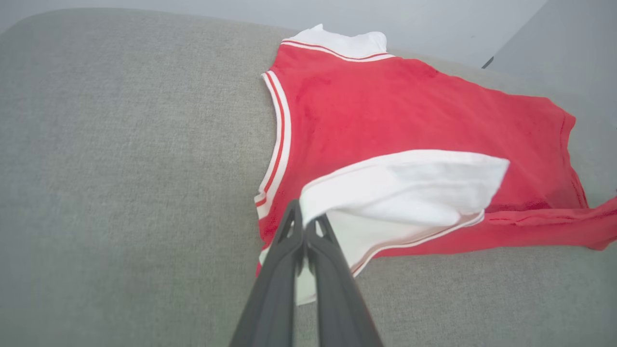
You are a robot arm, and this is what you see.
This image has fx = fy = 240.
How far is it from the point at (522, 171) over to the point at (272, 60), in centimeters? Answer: 33.3 cm
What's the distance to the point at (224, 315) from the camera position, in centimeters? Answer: 16.9 cm
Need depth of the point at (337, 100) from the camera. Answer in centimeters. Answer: 26.7 cm
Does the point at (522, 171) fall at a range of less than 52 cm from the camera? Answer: yes
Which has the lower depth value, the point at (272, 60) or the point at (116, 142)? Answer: the point at (116, 142)
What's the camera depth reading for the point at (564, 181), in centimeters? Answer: 29.3 cm
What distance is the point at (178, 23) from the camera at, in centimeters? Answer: 29.1 cm
